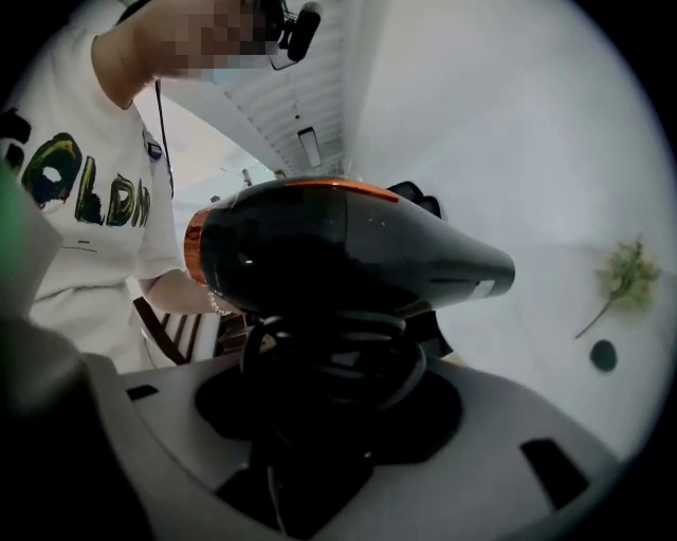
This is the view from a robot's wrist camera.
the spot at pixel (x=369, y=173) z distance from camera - 6.6ft
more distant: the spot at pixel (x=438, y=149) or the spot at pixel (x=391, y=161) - The spot at pixel (x=391, y=161)
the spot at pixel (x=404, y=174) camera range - 3.9ft
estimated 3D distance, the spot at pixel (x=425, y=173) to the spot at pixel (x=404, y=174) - 1.0ft
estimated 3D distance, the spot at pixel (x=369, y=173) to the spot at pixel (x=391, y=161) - 2.6ft
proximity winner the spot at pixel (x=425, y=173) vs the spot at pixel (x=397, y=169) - The spot at pixel (x=425, y=173)
